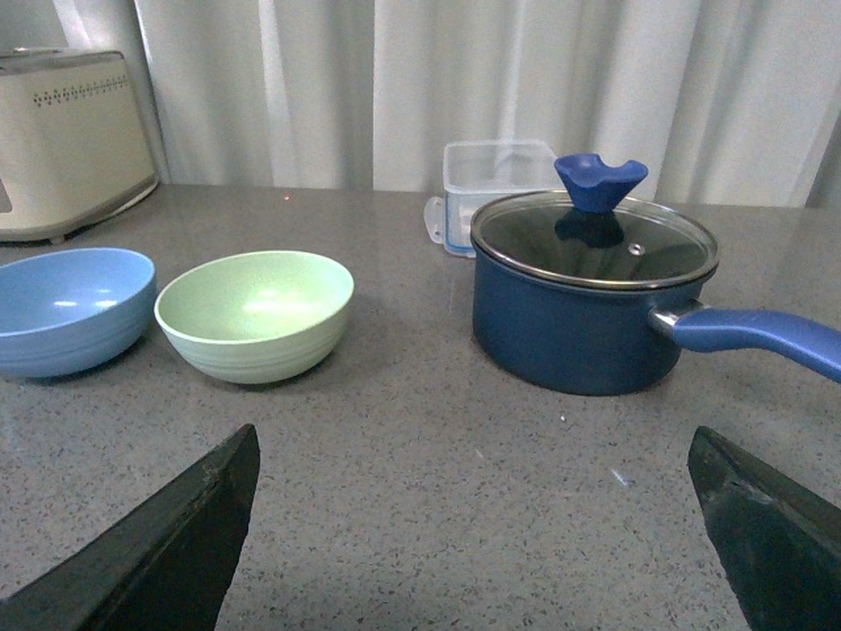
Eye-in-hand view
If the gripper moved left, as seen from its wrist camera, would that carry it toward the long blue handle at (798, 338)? No.
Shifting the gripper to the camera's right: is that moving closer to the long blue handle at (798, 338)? Yes.
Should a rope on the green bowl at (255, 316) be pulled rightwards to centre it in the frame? Yes.
